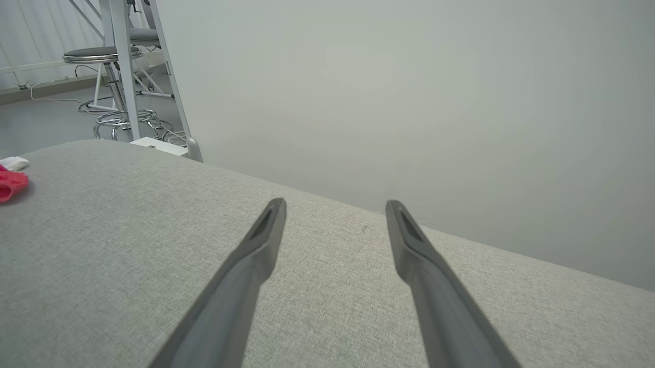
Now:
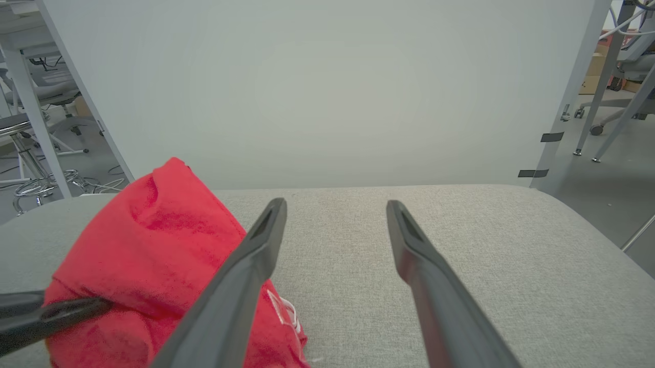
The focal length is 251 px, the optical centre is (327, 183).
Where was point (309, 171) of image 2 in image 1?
[389, 184]
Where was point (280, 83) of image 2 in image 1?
[388, 47]
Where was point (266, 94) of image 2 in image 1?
[362, 61]
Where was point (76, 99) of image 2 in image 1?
hidden
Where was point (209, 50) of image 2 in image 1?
out of view
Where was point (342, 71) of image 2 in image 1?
[498, 44]
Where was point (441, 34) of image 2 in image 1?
out of view
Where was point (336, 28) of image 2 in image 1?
out of view
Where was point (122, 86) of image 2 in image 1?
[193, 24]
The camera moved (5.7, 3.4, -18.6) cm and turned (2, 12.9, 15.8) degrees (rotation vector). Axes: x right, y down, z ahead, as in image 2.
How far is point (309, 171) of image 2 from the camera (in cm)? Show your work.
Match in image 1: (389, 184)
Lens distortion: small
With the camera's turn undone = (389, 184) rotated by (-2, -12.9, -15.8) degrees = (331, 184)
Disparity in x = 331 - 309 = 22 px
Pixels from centre = 331 - 327 = 4 px
Depth = (focal length · move right - pixels from centre · move ahead) / disparity = (251 · 5.7 - 4 · (-18.6)) / 22 = (1430.7 - (-74.4)) / 22 = 1505.1 / 22 = 68.4 cm
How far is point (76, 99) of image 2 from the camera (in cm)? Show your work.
Match in image 1: hidden, so can't triangulate
Depth by eye ≈ 210.7 cm
